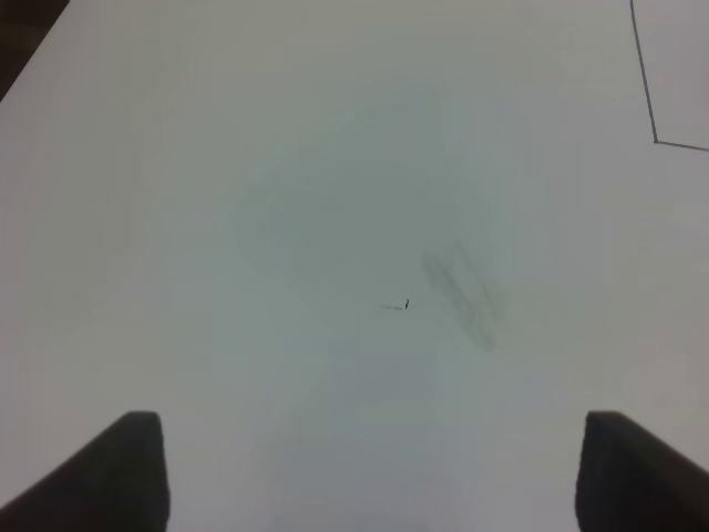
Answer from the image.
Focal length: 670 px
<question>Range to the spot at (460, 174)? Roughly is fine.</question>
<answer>46 cm</answer>
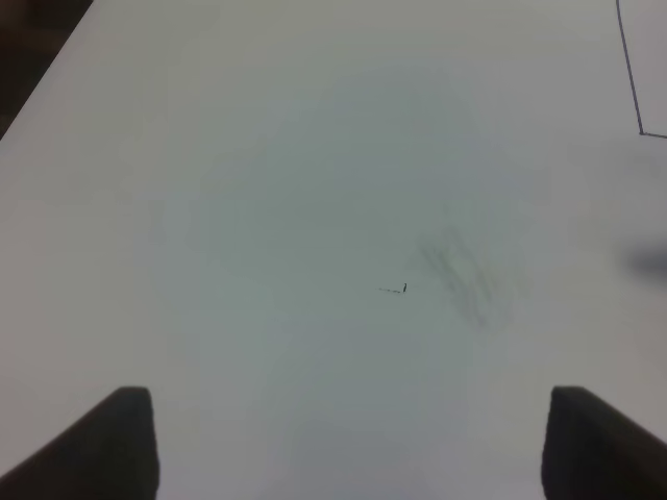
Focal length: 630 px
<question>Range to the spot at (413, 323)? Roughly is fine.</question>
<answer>39 cm</answer>
